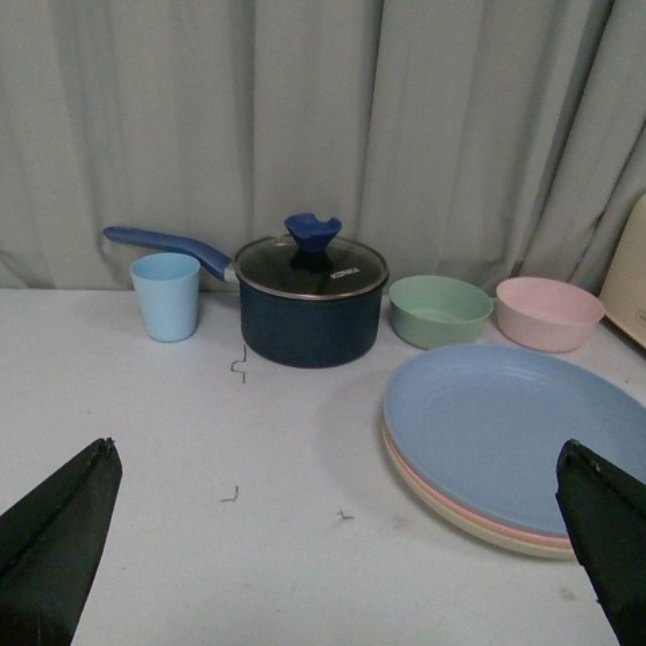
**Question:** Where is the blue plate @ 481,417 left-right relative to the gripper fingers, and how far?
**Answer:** About 7.0 inches right, I think.

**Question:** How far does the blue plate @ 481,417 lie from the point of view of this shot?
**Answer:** I'd estimate 19.4 inches.

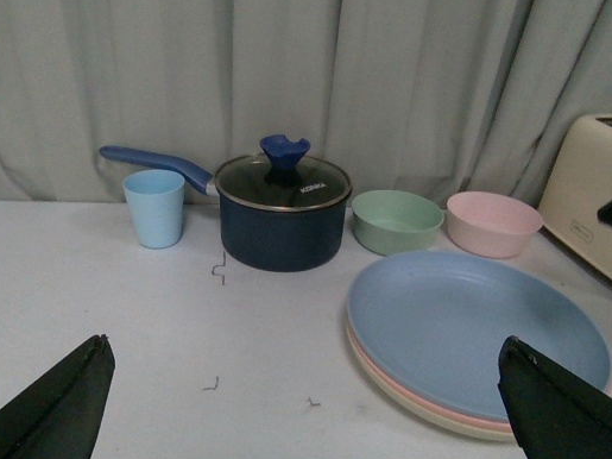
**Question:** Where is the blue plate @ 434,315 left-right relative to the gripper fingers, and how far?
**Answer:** About 7.1 inches right, I think.

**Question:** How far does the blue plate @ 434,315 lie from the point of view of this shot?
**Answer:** I'd estimate 19.4 inches.

